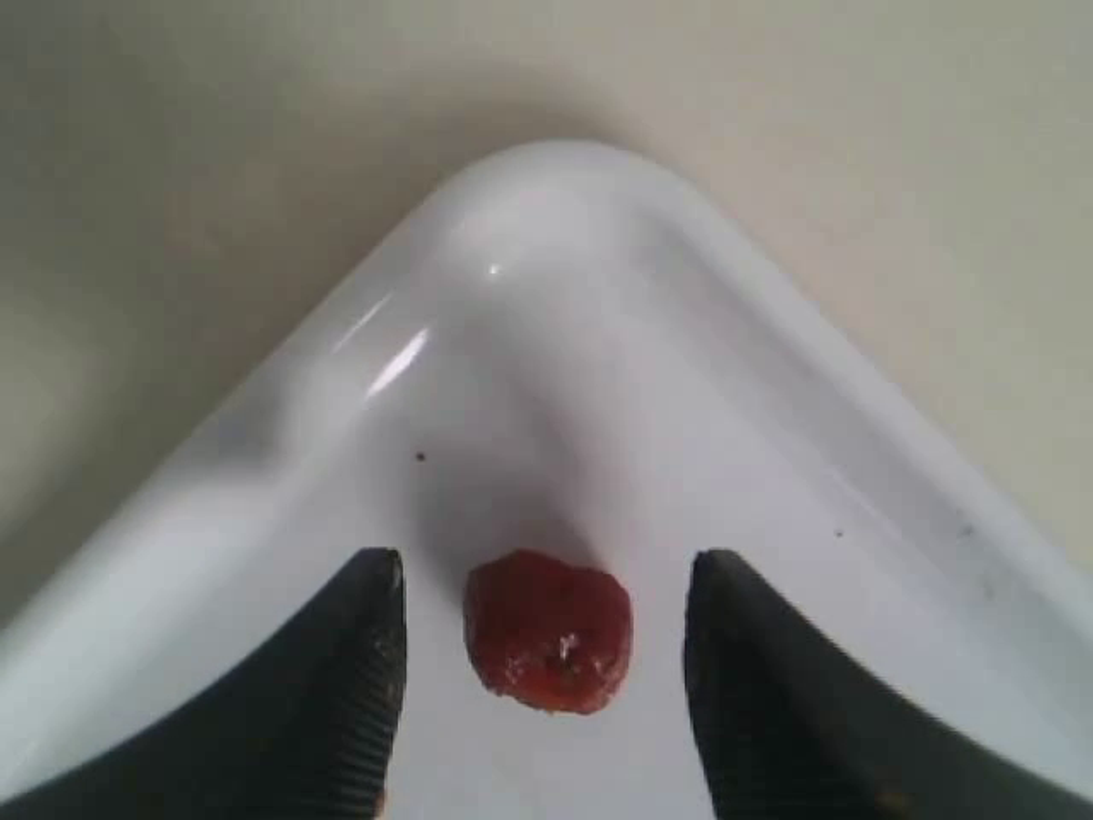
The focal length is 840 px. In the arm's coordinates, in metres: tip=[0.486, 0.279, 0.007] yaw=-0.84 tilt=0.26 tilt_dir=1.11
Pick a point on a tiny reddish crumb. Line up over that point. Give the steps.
Tiny reddish crumb: at (549, 624)
Spot straight below the gripper: (545, 579)
Gap right in the image ≈ 0.002 m
Gap up in the image ≈ -0.006 m
Image right, in the arm's axes = (cos(yaw), sin(yaw)) = (cos(-0.84), sin(-0.84)) = (0.667, -0.745)
Image up, in the arm's axes = (-sin(yaw), cos(yaw)) = (0.745, 0.667)
Move = gap right × image right + gap up × image up = 0.002 × (0.667, -0.745) + (-0.006) × (0.745, 0.667) = (-0.003, -0.005) m
Target = tip + move = (0.486, 0.279) + (-0.003, -0.005) = (0.483, 0.274) m
Length of the move = √((-0.003)² + (-0.005)²) = 0.006 m
Lined up to begin with (within 0.02 m)? 0.006 < 0.02, so yes
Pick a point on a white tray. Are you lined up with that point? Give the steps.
White tray: at (608, 380)
Spot straight below the gripper: (545, 579)
Gap right in the image ≈ 0.010 m
Gap up in the image ≈ 0.029 m
Image right, in the arm's axes = (cos(yaw), sin(yaw)) = (cos(-0.84), sin(-0.84)) = (0.667, -0.745)
Image up, in the arm's axes = (-sin(yaw), cos(yaw)) = (0.745, 0.667)
Move = gap right × image right + gap up × image up = 0.010 × (0.667, -0.745) + 0.029 × (0.745, 0.667) = (0.028, 0.012) m
Target = tip + move = (0.486, 0.279) + (0.028, 0.012) = (0.514, 0.291) m
Length of the move = √(0.028² + 0.012²) = 0.030 m
Lined up (within 0.02 m)? 0.030 ≥ 0.02, so no
